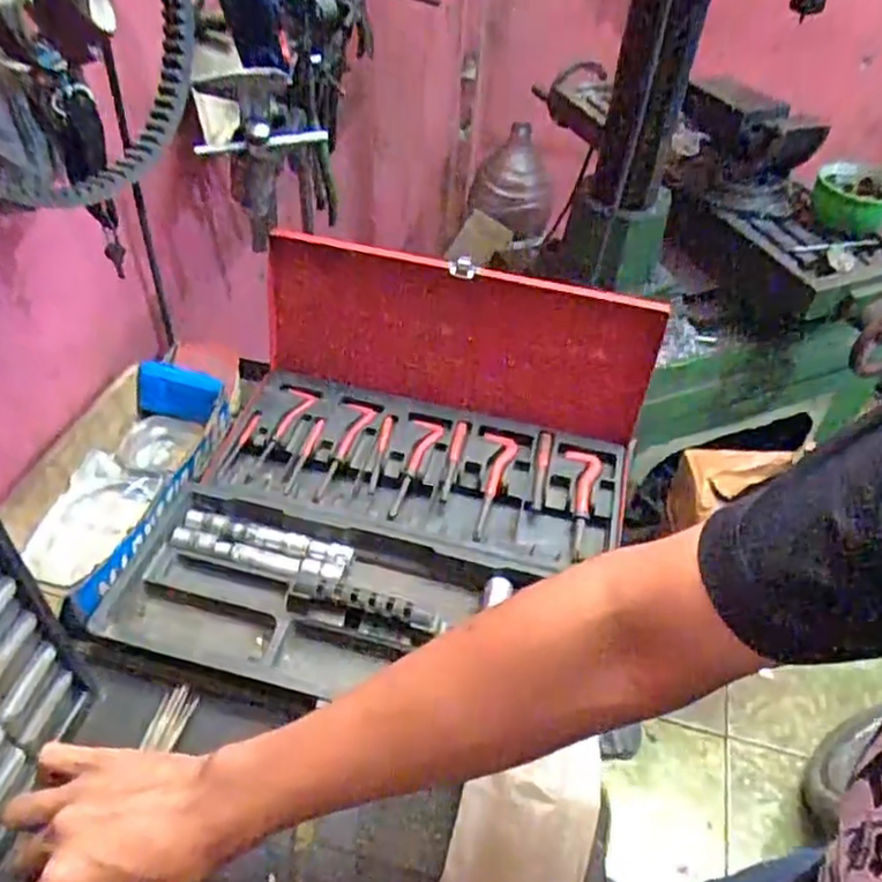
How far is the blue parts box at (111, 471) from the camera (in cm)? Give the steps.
Opposite edges: (214, 376), (46, 598)
Actual size ≈ 24.6 cm
Apparent size = √((214 - 46)² + (598 - 376)²) = 278 px
Focal length ≈ 750 px
Depth = focal length × actual size / apparent size = 750 × 24.6 / 278 = 66.4 cm
